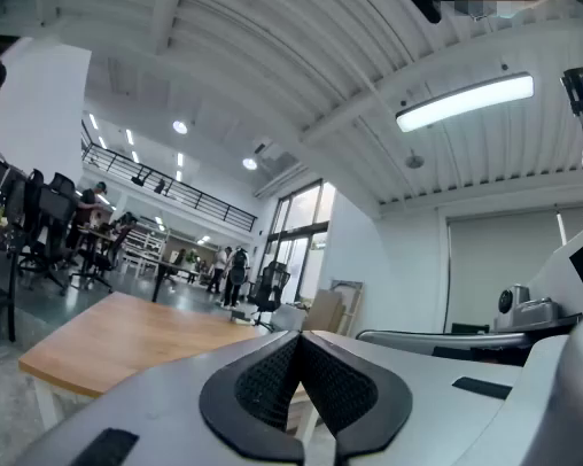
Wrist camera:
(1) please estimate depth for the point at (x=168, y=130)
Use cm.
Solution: about 507 cm
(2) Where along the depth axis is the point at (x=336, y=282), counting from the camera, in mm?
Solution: about 3173 mm
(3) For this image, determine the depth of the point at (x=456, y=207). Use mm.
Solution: about 2045 mm
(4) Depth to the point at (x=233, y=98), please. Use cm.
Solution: about 150 cm
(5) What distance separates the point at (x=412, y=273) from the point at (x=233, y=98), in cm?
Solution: about 320 cm
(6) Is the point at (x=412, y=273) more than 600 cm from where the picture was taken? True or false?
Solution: false
